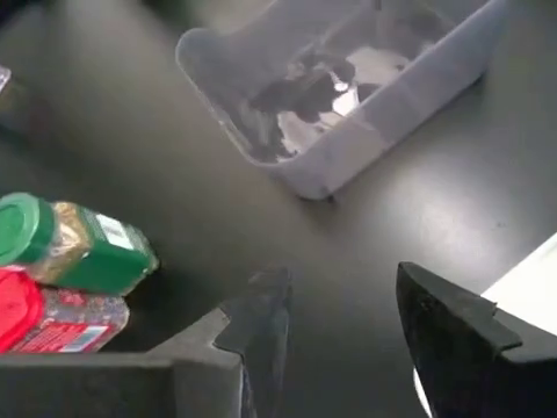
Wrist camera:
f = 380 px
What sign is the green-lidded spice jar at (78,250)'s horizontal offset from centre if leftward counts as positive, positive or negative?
Positive.
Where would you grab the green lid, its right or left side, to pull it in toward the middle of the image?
Right.
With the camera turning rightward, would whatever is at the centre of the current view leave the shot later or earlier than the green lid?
Later.
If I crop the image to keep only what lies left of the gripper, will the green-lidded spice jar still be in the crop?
Yes.
